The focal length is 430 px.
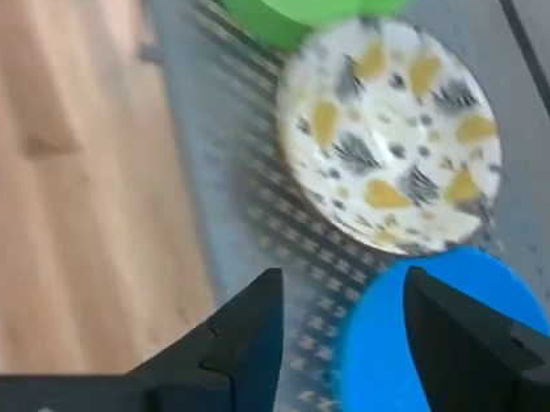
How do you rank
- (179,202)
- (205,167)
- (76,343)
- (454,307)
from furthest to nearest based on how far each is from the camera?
1. (179,202)
2. (76,343)
3. (205,167)
4. (454,307)

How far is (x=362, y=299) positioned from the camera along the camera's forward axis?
0.181 metres

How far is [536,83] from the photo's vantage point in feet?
5.509

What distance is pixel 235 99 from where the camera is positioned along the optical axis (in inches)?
8.88

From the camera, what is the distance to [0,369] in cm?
29.5

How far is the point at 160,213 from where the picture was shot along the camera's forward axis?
0.345m

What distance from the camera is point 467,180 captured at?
0.207 meters

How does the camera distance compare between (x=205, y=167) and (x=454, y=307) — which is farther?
(x=205, y=167)

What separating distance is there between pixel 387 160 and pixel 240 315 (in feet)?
0.580

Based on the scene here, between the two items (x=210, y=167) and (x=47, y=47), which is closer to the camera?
(x=210, y=167)

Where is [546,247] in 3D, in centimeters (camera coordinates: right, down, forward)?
(18.4, 2.8, 27.5)

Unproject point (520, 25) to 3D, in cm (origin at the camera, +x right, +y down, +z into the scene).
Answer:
(102.5, -75.4, 171.3)

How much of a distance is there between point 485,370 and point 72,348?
1.018 ft

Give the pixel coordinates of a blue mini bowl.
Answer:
[385, 354]

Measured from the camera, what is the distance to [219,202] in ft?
0.700

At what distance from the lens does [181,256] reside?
34.1 centimetres

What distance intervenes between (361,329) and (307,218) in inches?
2.63

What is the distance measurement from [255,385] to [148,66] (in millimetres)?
348
